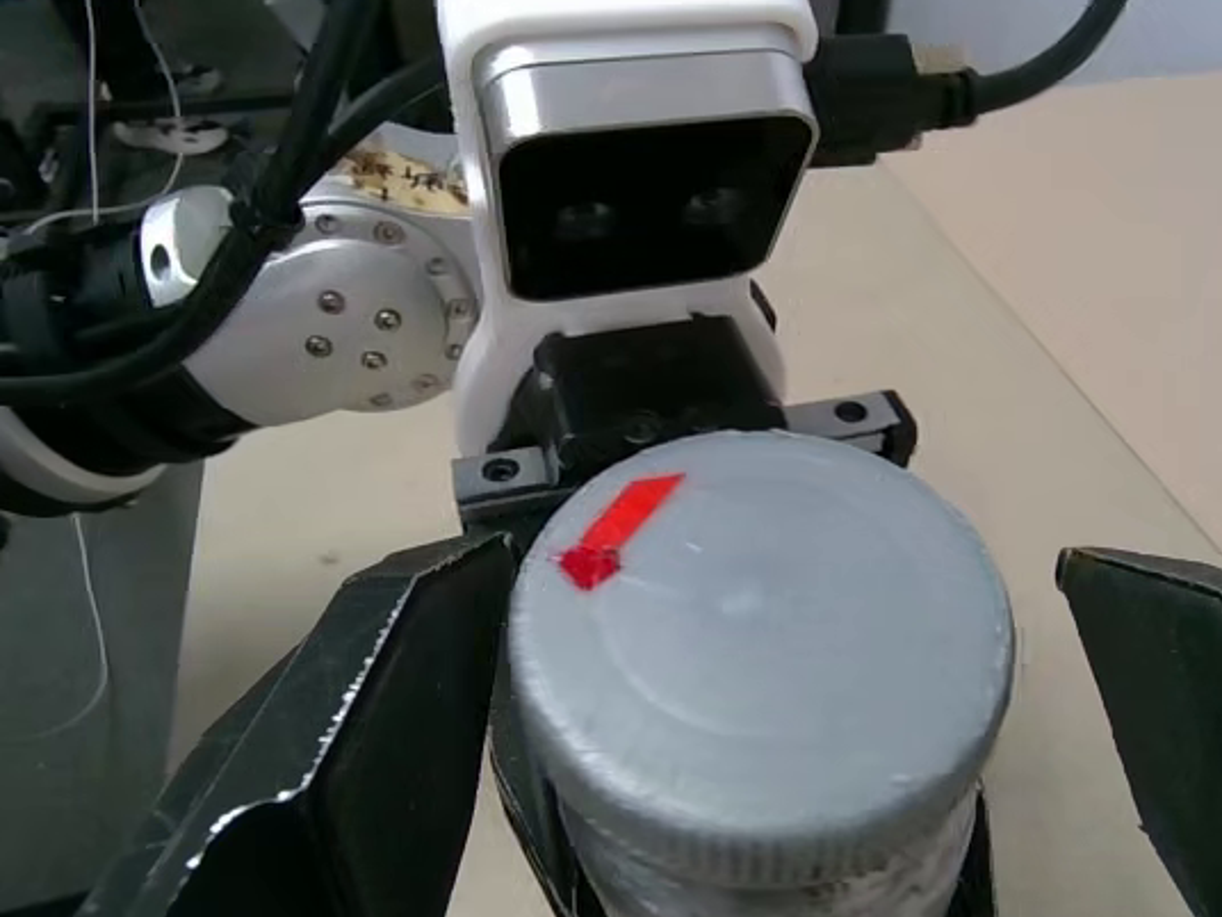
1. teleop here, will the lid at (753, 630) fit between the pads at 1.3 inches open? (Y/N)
N.
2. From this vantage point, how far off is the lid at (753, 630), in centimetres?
8.2
